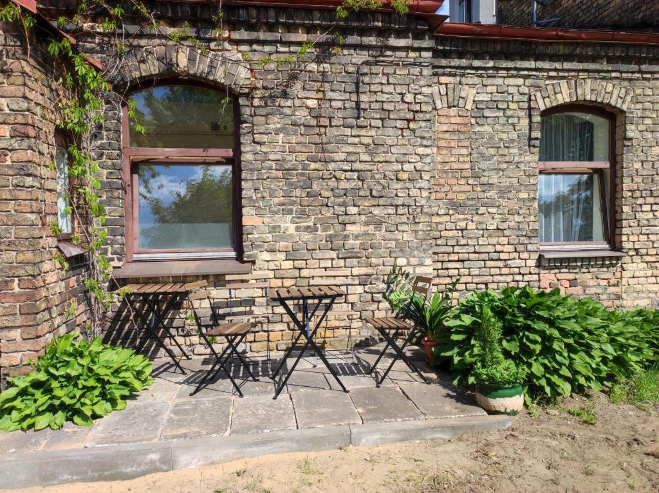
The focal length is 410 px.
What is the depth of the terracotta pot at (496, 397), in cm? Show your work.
Edges: (475, 398), (524, 399)
Real span: about 40.6 cm
Apparent span = sqrt((524 - 475)^2 + (399 - 398)^2) = 49 px
Distance from the camera = focal length * real span / apparent span = 410 * 40.6 / 49 = 339.7 cm
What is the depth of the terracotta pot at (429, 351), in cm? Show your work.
Edges: (428, 338), (428, 362)
Real span: about 26.0 cm
Apparent span = 362 - 338 = 24 px
Distance from the camera = focal length * real span / apparent span = 410 * 26.0 / 24 = 444.2 cm
